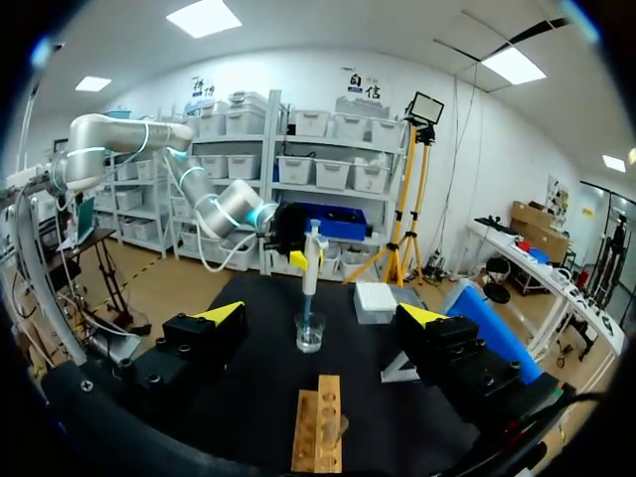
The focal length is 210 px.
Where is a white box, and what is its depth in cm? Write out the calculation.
Location: (332, 173)
Endpoints: (316, 172), (347, 176)
Size in pixels = √((347 - 316)² + (176 - 172)²) = 31 px
Actual size ≈ 25.5 cm
Depth = focal length × actual size / size in pixels = 210 × 25.5 / 31 = 172.7 cm
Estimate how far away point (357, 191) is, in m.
1.72
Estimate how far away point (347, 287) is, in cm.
72.0
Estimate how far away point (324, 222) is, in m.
1.76
